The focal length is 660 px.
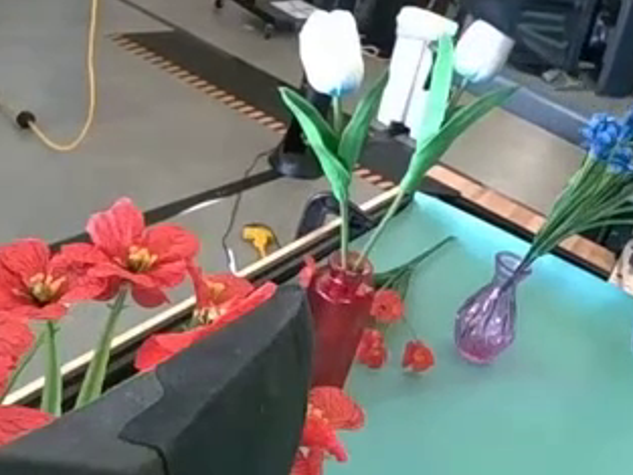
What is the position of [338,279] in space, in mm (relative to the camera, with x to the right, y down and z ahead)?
(19, 31, 498)

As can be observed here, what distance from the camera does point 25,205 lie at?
218.9 centimetres

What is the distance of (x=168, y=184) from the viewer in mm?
2480

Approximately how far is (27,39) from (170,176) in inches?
51.20

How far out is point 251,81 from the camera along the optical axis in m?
3.491

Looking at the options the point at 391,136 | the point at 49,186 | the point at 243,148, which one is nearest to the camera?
the point at 49,186

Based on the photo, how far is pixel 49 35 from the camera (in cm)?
336.6

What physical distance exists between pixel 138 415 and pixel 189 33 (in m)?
4.063

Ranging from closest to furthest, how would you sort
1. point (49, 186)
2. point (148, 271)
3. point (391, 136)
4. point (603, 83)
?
point (148, 271) → point (603, 83) → point (49, 186) → point (391, 136)

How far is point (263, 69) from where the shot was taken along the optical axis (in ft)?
12.054

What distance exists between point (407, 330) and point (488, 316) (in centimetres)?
8.6

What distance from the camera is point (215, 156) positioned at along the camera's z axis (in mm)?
2736

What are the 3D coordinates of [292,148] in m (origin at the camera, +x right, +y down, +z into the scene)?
(-0.091, -0.377, 2.802)

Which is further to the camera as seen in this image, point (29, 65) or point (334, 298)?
point (29, 65)

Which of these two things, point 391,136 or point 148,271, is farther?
point 391,136

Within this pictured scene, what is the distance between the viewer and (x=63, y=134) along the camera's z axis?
8.557 feet

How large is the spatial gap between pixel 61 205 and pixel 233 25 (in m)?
2.344

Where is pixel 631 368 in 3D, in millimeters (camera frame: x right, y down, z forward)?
(345, 145, 680)

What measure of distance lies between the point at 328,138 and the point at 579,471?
37.0 cm

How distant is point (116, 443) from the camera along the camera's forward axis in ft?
0.205

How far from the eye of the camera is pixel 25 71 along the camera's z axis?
9.751ft

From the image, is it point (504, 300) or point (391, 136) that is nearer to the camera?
point (504, 300)

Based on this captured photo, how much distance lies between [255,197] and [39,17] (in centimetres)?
180.9
